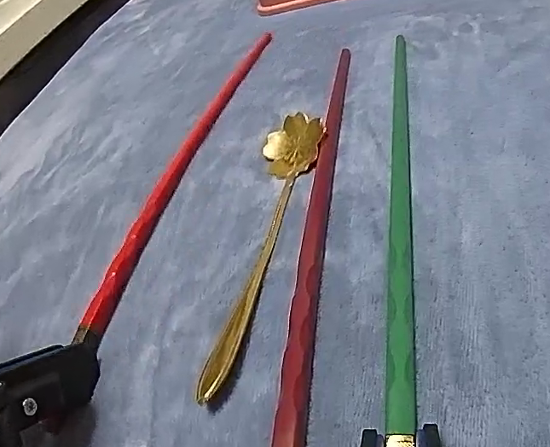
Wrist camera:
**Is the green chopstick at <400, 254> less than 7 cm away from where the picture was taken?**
No

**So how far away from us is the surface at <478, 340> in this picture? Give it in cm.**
About 12.7 cm

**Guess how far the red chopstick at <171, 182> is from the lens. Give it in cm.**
About 23.1 cm

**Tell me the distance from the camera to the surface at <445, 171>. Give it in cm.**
About 17.5 cm

